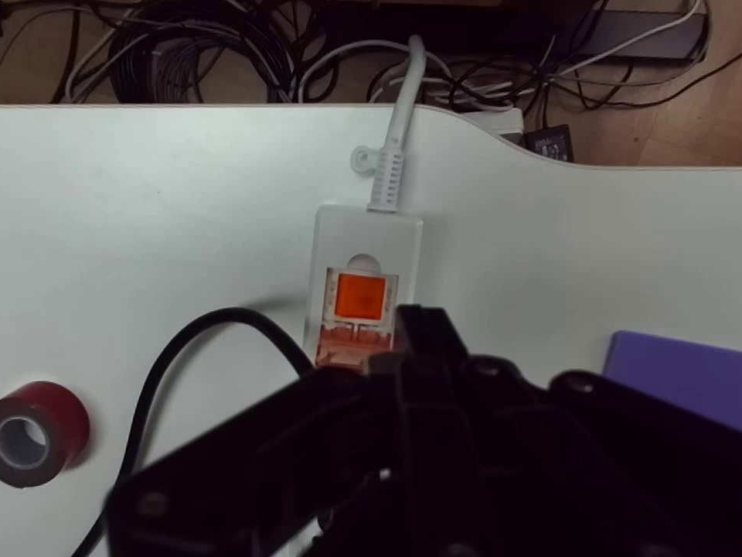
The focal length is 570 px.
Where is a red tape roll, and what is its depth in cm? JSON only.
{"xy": [56, 418], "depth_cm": 30.1}
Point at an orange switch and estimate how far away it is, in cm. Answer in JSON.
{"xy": [361, 298], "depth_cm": 25.9}
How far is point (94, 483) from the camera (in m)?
0.328
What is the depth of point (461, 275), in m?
0.291
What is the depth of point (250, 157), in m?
0.288
